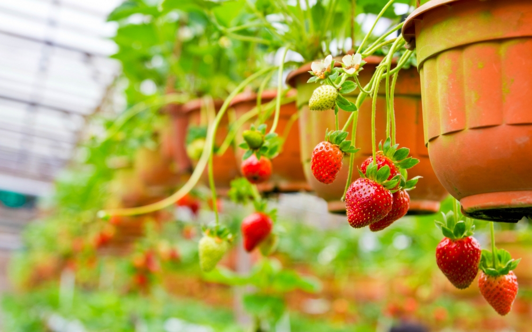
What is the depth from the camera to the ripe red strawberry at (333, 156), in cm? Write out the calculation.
Edges: (347, 133), (313, 175)
True span parallel to the image plane ≈ 5.0 cm
Span in the image = √((347 − 313)² + (175 − 133)²) = 54 px
Focal length ≈ 530 px
Depth = focal length × true span ÷ span in the image = 530 × 5.0 ÷ 54 = 49.1 cm
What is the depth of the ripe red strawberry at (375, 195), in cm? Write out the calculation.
Edges: (372, 161), (372, 223)
True span parallel to the image plane ≈ 5.2 cm
Span in the image = 223 − 161 = 62 px
Depth = focal length × true span ÷ span in the image = 530 × 5.2 ÷ 62 = 44.5 cm
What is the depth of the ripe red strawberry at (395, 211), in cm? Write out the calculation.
Edges: (404, 189), (373, 231)
True span parallel to the image plane ≈ 4.8 cm
Span in the image = √((404 − 373)² + (231 − 189)²) = 52 px
Depth = focal length × true span ÷ span in the image = 530 × 4.8 ÷ 52 = 48.9 cm
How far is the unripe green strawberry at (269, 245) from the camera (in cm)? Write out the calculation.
Edges: (277, 236), (261, 253)
True span parallel to the image plane ≈ 3.7 cm
Span in the image = √((277 − 261)² + (253 − 236)²) = 23 px
Depth = focal length × true span ÷ span in the image = 530 × 3.7 ÷ 23 = 85.3 cm
